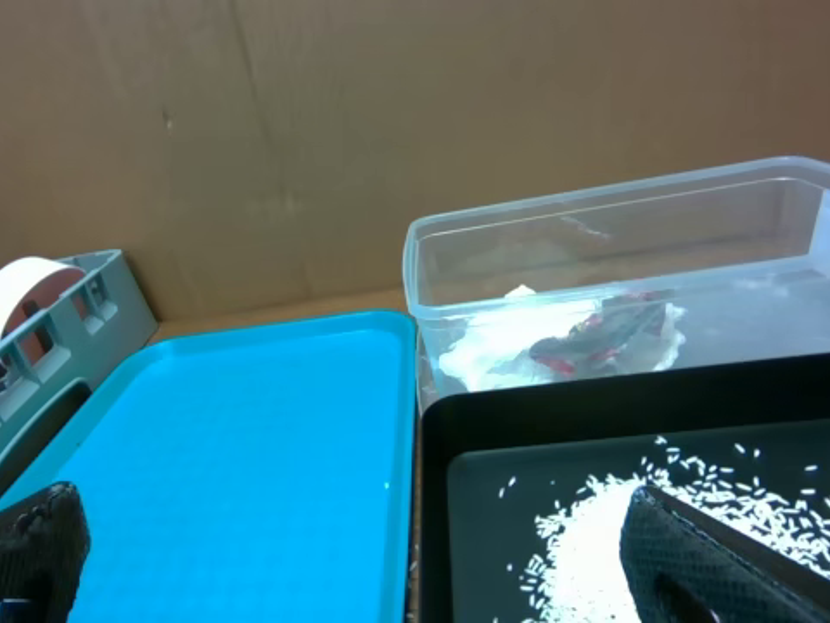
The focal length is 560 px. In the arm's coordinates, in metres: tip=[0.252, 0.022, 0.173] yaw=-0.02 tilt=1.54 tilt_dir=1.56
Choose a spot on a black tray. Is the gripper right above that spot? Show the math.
Black tray: at (773, 395)
Going straight down, the gripper lands: below the image
Gap right in the image ≈ 0.217 m
Gap up in the image ≈ 0.203 m
Image right, in the arm's axes = (cos(yaw), sin(yaw)) = (cos(-0.02), sin(-0.02)) = (1.000, -0.020)
Image up, in the arm's axes = (-sin(yaw), cos(yaw)) = (0.020, 1.000)
Move = gap right × image right + gap up × image up = 0.217 × (1.000, -0.020) + 0.203 × (0.020, 1.000) = (0.221, 0.199) m
New position = tip + move = (0.252, 0.022) + (0.221, 0.199) = (0.473, 0.221) m
Length of the move = √(0.221² + 0.199²) = 0.297 m
Lined up (within 0.02 m)? 0.297 ≥ 0.02, so no
